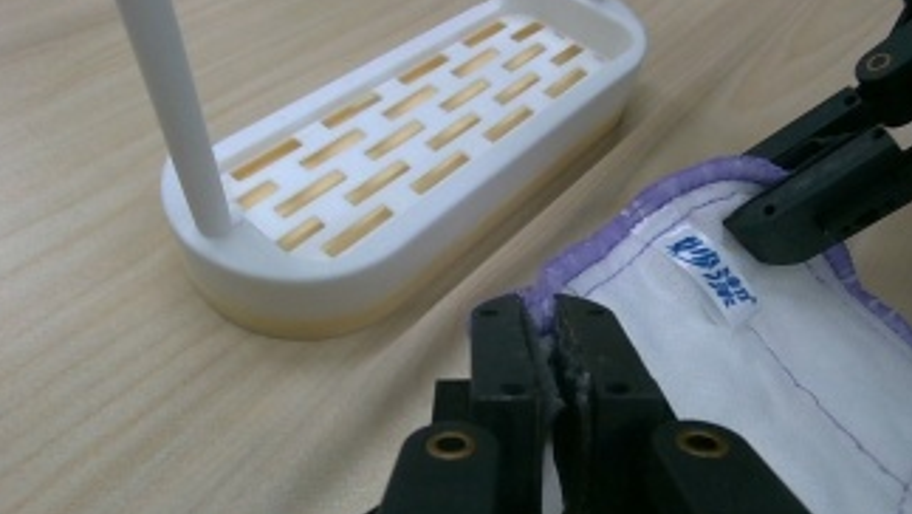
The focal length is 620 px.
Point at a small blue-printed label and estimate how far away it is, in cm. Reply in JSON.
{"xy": [690, 247], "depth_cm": 14.2}
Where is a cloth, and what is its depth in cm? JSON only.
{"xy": [780, 354], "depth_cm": 15.0}
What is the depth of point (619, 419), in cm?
7.4
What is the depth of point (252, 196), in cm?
15.9
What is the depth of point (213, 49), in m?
0.210
